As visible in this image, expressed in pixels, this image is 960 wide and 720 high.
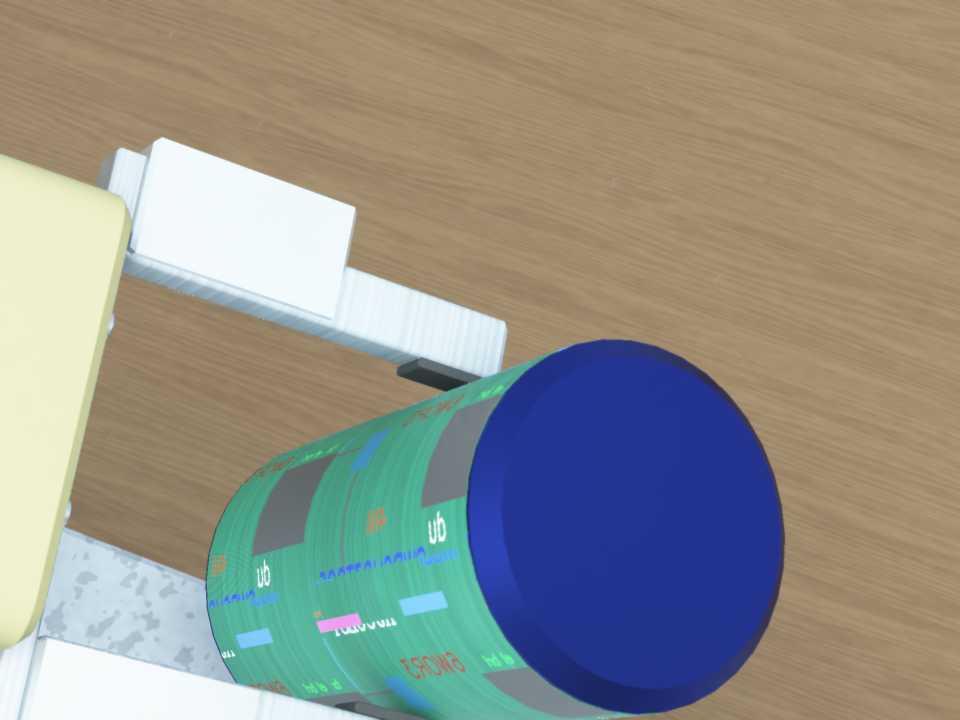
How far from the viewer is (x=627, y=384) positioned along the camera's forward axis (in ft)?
1.280

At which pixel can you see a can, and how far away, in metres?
(510, 548), 0.372 metres

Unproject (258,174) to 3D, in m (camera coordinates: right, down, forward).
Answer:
(-0.042, -0.035, 0.424)

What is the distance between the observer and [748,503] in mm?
398

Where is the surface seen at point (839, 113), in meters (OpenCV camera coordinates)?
(0.245, -0.168, 1.520)

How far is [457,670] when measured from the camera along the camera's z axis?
0.394 metres

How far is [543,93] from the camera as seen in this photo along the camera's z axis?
60.31 inches

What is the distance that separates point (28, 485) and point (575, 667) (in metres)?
0.096

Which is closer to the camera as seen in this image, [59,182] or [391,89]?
[59,182]

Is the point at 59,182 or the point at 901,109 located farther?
the point at 901,109

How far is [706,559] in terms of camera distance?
0.391 metres

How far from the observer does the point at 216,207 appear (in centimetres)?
41.8

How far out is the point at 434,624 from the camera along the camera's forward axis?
0.390m

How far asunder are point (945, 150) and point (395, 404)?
413 millimetres

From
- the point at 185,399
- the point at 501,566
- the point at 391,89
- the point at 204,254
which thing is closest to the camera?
the point at 501,566

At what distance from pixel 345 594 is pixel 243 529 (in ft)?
0.169

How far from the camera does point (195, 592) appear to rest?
0.535 m

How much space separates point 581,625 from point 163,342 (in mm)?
1100
